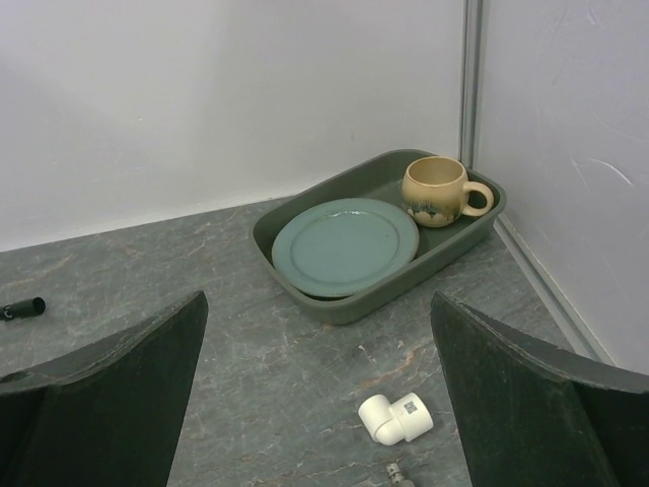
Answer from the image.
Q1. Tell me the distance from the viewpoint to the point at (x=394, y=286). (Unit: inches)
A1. 19.8in.

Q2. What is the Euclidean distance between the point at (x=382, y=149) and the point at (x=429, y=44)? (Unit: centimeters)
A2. Looks like 19.8cm.

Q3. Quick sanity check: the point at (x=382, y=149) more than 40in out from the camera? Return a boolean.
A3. false

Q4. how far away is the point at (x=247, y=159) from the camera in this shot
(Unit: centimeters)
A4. The depth is 76.2cm.

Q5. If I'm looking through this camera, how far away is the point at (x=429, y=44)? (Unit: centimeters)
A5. It's about 65.9cm away.

